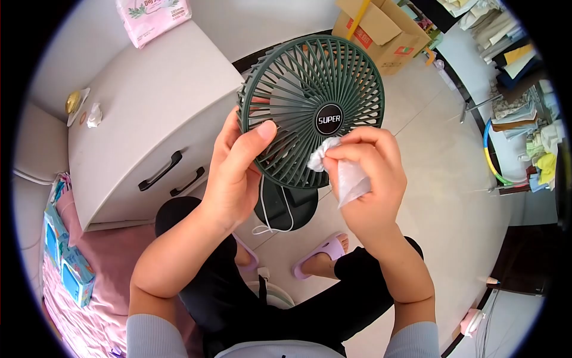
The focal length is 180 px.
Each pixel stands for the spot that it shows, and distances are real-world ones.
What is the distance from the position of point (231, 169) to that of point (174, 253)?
0.445ft

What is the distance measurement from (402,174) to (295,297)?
674 mm

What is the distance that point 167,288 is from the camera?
0.19 metres

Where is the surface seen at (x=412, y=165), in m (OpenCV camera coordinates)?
(1.503, -0.240, 1.907)

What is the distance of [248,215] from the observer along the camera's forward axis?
7.81 inches

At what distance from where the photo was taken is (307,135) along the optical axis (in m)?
0.17

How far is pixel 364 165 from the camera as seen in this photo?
0.15 metres

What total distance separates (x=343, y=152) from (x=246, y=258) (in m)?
0.58

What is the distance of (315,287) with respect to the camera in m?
0.64

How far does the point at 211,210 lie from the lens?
166 millimetres

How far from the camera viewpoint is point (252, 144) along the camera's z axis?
0.14 metres

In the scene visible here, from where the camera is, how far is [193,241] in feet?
0.58

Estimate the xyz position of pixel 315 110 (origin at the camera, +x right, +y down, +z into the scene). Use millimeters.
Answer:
(22, -68, 156)

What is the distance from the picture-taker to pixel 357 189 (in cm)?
16.5

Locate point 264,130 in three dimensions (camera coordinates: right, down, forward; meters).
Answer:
(-0.021, -0.042, 0.138)
